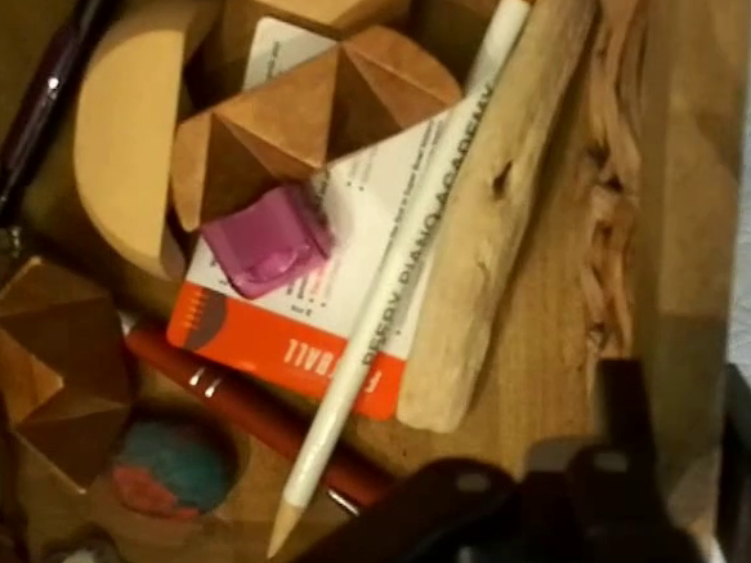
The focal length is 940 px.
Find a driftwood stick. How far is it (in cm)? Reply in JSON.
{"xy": [495, 188], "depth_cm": 23.7}
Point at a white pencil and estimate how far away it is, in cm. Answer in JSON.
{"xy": [397, 272], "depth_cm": 24.3}
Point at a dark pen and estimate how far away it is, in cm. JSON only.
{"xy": [59, 70], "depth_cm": 24.8}
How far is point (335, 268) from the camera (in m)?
0.249
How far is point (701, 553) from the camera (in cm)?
10.1
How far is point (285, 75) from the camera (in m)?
0.222
